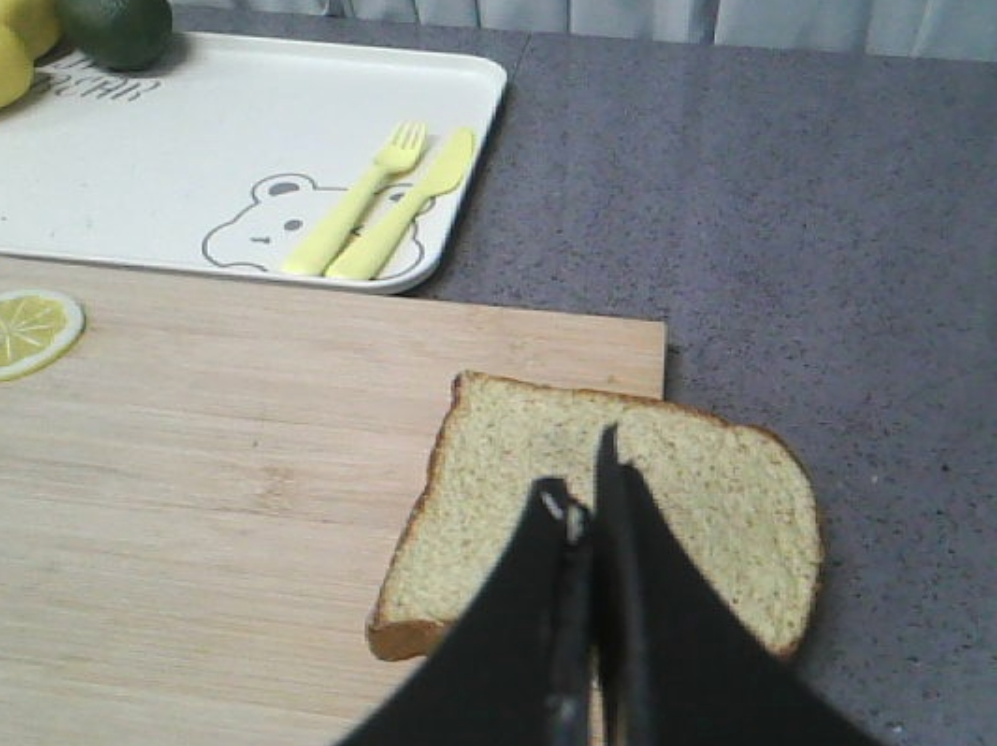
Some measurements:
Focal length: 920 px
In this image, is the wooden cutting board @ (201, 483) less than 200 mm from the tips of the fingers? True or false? False
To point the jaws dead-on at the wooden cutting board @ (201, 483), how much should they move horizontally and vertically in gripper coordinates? Left: 145 mm, then down: 119 mm
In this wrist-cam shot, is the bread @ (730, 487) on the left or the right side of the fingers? Right
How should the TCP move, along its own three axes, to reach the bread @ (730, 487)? Right: 53 mm, then down: 113 mm, then forward: 192 mm
